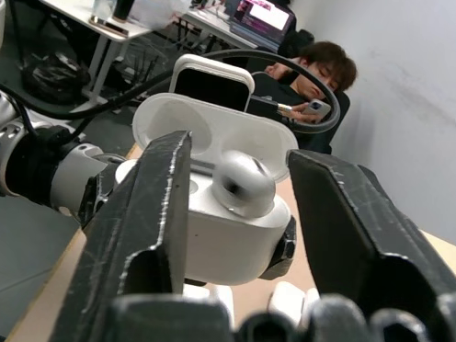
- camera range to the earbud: 13.0 cm.
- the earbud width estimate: 2.8 cm.
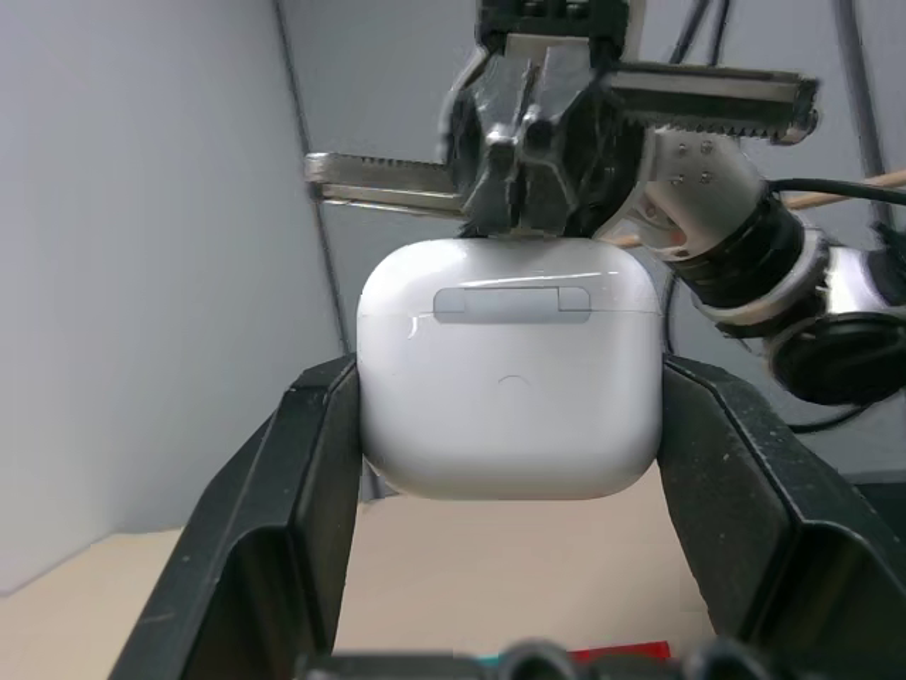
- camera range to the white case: 9.2 cm.
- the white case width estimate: 5.0 cm.
